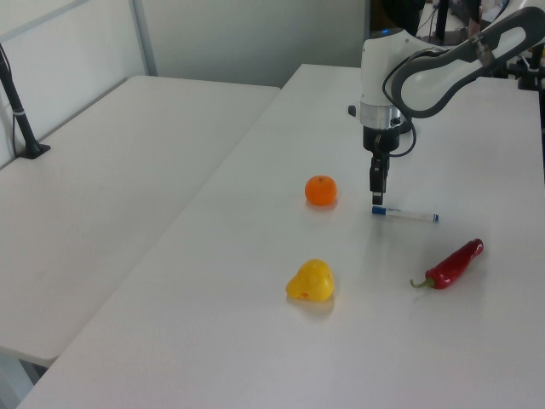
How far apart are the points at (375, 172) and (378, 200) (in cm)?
8.4
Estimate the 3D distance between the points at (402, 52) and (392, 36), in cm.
3.7
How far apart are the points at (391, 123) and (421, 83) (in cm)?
15.6
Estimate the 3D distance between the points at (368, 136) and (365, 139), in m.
0.012
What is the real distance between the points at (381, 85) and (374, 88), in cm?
1.5
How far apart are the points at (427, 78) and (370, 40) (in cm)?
15.8
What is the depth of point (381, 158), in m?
1.057
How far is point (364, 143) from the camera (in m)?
1.072
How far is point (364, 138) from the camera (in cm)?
106.3
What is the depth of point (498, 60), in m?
0.828
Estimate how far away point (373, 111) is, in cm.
100.9
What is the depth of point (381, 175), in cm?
104.3
